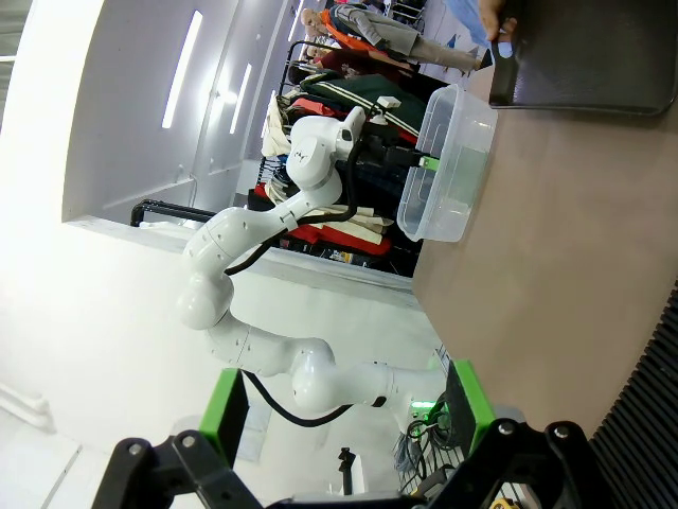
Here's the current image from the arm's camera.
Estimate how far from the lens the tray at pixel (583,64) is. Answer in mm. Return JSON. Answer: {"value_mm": 403}
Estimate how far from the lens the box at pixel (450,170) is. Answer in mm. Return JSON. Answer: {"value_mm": 687}
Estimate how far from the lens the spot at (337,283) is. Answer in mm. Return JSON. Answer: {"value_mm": 2077}
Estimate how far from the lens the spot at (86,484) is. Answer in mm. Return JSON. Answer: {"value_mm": 2067}
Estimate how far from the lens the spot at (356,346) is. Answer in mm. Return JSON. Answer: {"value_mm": 2046}
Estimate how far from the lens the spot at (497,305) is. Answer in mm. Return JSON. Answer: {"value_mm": 571}
